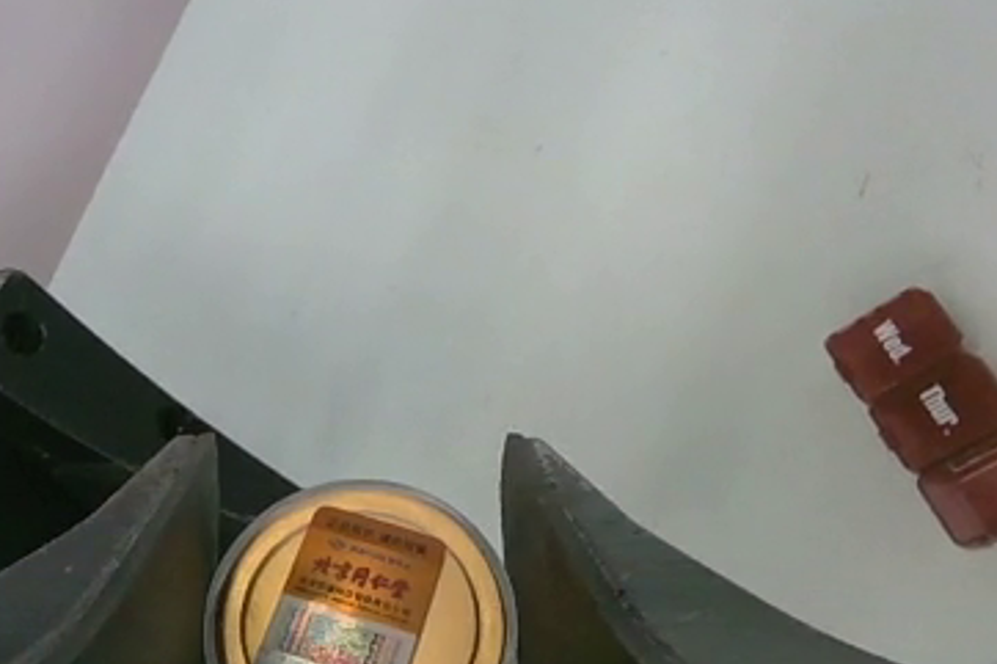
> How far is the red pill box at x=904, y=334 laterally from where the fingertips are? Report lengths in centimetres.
Right by 18.7 cm
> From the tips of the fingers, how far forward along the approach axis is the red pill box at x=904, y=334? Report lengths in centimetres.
Roughly 15.6 cm
